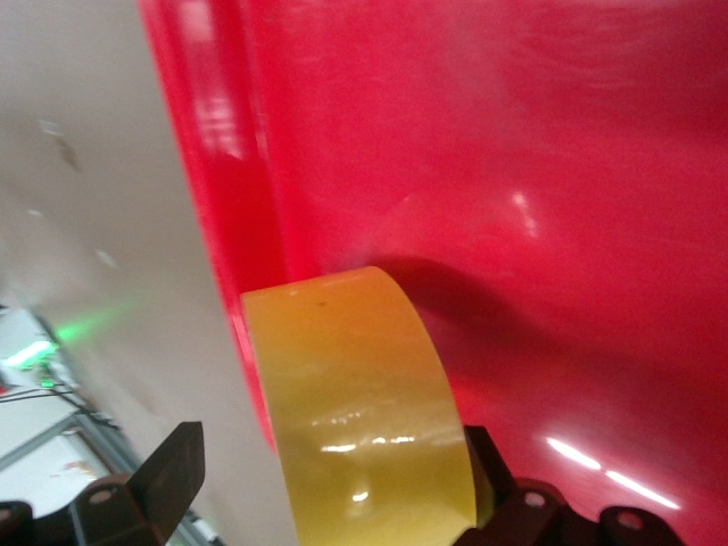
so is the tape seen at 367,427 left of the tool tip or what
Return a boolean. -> False
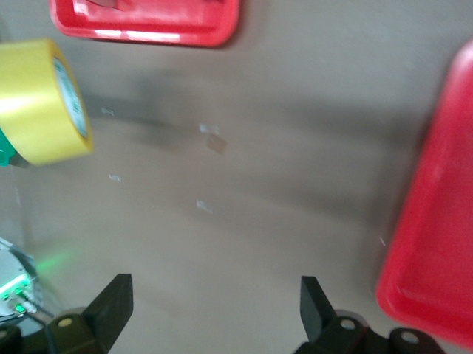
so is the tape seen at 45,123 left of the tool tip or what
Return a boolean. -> True
